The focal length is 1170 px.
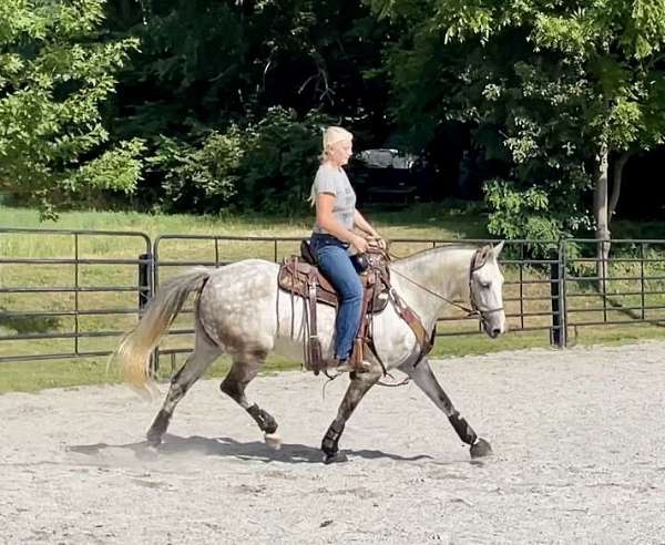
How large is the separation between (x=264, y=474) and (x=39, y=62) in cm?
1000

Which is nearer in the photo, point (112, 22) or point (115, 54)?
point (115, 54)

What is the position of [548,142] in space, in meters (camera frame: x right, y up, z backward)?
(4.33, 2.62, -23.55)

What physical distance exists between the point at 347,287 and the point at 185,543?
2.63 metres

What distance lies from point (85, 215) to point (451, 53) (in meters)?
9.86

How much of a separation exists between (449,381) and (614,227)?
55.7 feet

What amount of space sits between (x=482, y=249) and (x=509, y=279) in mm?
13779

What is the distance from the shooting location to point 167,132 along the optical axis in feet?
116

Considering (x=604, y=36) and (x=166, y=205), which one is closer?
(x=604, y=36)

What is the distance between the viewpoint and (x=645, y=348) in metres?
16.0

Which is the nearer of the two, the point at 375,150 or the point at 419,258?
the point at 419,258

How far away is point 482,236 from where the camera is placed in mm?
26219

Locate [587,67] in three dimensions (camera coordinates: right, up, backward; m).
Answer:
(5.00, 4.02, -22.94)

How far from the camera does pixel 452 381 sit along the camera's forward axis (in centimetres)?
1245

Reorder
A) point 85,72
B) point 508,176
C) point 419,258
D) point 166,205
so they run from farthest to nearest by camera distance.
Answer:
point 166,205 → point 508,176 → point 85,72 → point 419,258

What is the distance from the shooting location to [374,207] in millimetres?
32844

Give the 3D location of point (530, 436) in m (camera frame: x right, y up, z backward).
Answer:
(1.48, -1.23, -8.80)

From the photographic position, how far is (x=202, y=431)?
360 inches

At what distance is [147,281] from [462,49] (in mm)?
15194

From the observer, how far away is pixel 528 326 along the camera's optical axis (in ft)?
60.7

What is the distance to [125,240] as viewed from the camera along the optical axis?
79.5 feet

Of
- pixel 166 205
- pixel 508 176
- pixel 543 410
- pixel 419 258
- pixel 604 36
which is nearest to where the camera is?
pixel 419 258

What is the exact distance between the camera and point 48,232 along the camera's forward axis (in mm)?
12359
